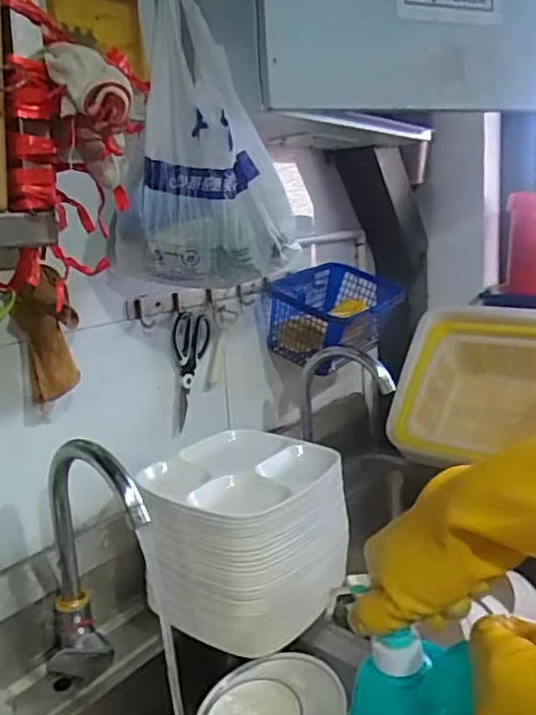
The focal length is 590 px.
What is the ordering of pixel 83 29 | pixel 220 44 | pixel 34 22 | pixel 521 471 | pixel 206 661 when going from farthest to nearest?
pixel 206 661, pixel 220 44, pixel 83 29, pixel 34 22, pixel 521 471

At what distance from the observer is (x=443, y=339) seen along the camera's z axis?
51.17 inches

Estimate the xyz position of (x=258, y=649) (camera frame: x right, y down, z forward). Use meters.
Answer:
(-0.013, 0.365, 0.758)

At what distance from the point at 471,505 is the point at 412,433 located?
33.05 inches

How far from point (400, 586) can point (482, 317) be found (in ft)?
3.245

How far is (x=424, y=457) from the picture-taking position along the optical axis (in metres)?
1.226

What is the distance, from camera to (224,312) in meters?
1.023

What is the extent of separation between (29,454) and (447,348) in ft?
2.892

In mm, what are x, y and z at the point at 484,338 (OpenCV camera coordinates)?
(451, -42, 1261)

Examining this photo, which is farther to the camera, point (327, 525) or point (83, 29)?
point (327, 525)

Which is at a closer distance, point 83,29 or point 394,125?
point 83,29

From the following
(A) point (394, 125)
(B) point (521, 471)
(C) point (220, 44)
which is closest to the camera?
(B) point (521, 471)

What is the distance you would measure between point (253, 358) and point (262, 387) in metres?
0.072

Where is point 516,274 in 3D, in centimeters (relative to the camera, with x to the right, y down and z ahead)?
(53.5, -18.1, 130.4)

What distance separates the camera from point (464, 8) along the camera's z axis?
2.863 ft

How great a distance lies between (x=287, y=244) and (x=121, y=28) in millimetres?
355

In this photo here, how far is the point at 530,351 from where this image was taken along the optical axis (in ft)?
3.980

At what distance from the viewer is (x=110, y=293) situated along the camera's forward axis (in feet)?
2.789

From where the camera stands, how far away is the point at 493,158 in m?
1.259

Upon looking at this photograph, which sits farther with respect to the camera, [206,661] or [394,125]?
[394,125]

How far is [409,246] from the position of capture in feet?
4.569

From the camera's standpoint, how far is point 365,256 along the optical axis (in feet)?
4.487

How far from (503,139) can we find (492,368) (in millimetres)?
474
